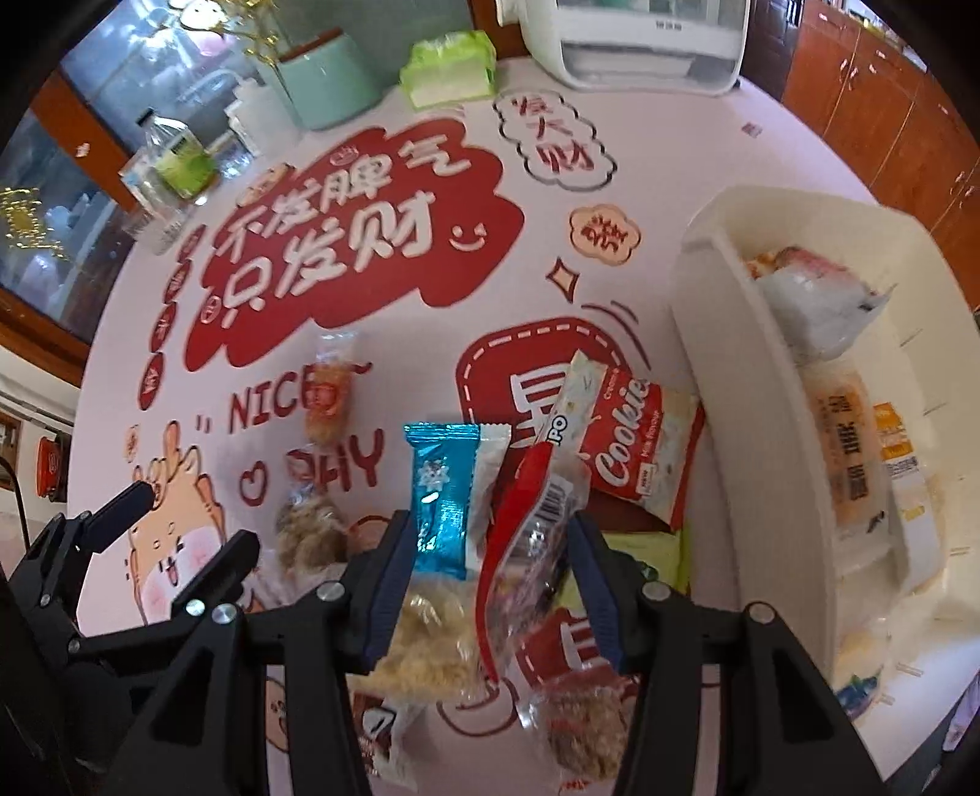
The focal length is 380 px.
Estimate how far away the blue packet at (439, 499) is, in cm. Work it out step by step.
Real span: about 7.0 cm
Edges: (437, 573), (443, 423)
Span in pixels = sqrt((443 - 437)^2 + (573 - 423)^2) = 150 px
Distance from the camera = focal length * real span / span in pixels = 380 * 7.0 / 150 = 17.7 cm
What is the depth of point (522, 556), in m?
0.120
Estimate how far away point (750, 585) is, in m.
0.135
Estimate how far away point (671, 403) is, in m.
0.170
